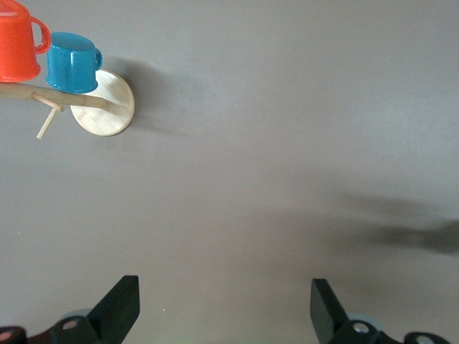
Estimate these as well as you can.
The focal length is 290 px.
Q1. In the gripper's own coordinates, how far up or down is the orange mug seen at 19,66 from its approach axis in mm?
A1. In the end effector frame, the vertical misalignment between the approach axis and the orange mug seen at 19,66 is 183 millimeters up.

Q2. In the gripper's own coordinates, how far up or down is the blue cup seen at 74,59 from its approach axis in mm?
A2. In the end effector frame, the vertical misalignment between the approach axis and the blue cup seen at 74,59 is 224 millimeters up.

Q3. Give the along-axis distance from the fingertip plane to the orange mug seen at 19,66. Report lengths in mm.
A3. The orange mug seen at 19,66 lies ahead of the gripper tips, along the gripper axis, by 185 millimeters.

